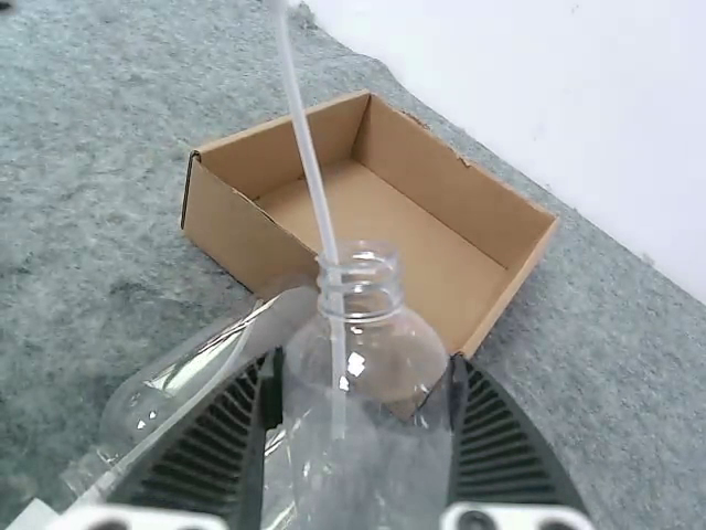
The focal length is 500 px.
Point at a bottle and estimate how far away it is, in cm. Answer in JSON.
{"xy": [378, 475], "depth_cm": 12.4}
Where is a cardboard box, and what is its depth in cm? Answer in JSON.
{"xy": [469, 237], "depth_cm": 34.5}
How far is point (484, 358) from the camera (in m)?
0.277
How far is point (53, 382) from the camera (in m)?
0.187
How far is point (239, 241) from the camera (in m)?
0.234
